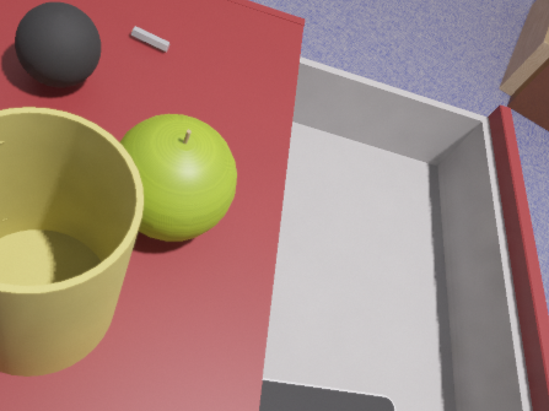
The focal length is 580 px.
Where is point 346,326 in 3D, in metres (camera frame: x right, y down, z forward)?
(0.060, 0.103, 0.499)

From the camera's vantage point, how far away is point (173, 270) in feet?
1.161

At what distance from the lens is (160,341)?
1.076ft

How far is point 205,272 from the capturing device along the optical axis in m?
0.360

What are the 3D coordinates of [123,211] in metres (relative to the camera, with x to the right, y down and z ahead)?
(-0.073, 0.003, 0.273)

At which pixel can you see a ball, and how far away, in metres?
[58,44], 0.353 metres

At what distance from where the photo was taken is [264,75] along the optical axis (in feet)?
1.545

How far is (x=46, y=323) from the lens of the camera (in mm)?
234

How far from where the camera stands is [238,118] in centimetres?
43.7

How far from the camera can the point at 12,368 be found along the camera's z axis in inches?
11.11

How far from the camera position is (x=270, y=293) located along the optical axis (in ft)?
1.209

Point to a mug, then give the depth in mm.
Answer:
(28, 231), 330 mm
